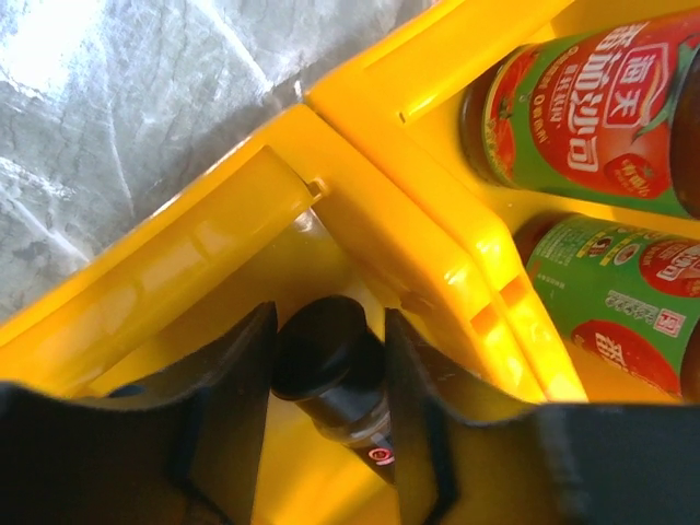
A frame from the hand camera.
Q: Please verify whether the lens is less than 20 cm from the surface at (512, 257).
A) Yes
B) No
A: A
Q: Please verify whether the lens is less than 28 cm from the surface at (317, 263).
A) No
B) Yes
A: B
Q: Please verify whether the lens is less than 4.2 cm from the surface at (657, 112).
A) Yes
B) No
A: B
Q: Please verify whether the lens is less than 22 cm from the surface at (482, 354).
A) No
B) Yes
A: B
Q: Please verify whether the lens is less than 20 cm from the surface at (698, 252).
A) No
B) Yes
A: B
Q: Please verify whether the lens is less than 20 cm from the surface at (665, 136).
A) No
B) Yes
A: B
